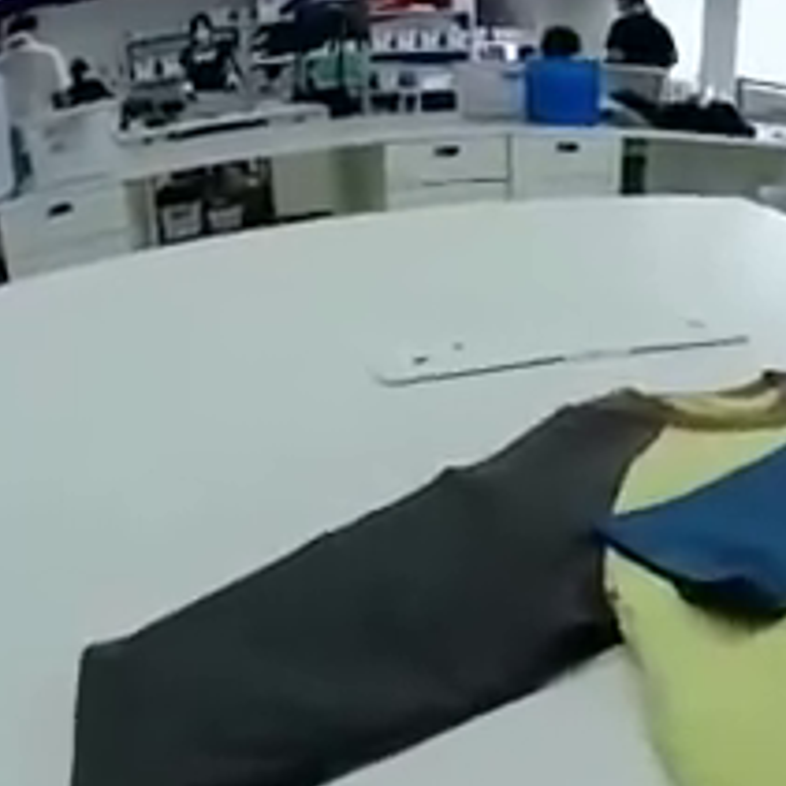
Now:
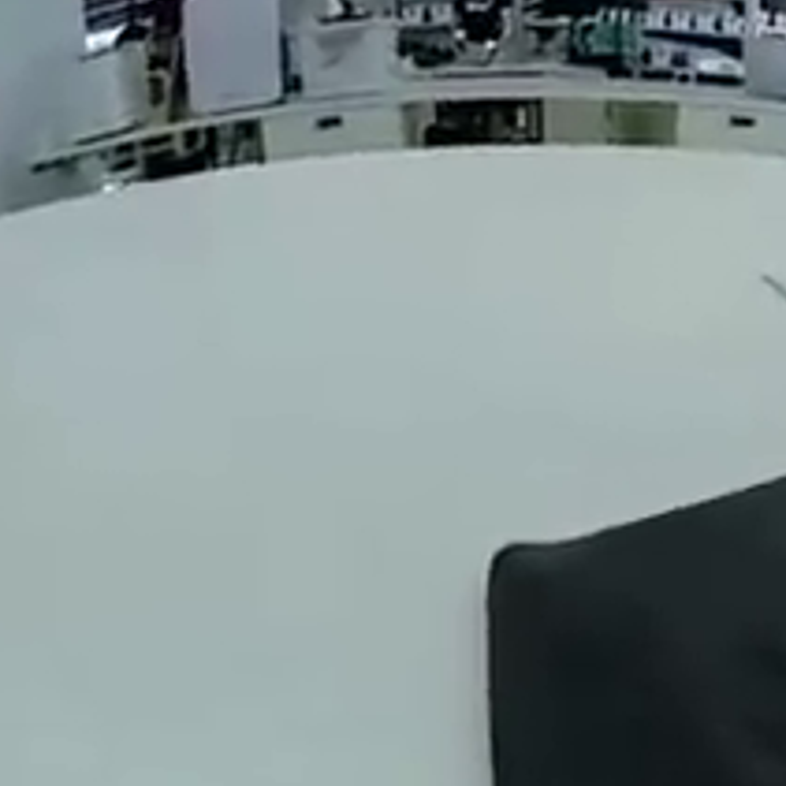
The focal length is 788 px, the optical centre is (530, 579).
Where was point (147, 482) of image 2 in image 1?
out of view
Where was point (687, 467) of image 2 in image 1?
[260, 550]
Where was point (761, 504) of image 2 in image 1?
[300, 569]
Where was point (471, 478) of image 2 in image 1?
[124, 584]
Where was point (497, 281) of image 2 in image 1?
[160, 408]
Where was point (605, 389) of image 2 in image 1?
[218, 497]
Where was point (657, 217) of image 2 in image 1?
[303, 311]
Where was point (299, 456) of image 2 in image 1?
[23, 584]
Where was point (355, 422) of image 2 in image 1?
[57, 553]
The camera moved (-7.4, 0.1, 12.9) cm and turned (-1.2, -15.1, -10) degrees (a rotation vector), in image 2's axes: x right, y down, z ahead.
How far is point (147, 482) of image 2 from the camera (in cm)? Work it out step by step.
Match in image 1: out of view, so can't triangulate
Depth by eye ≈ 23.5 cm
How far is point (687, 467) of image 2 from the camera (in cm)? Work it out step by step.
Match in image 1: (260, 550)
Lens distortion: too large to triangulate
Depth by eye ≈ 23.9 cm
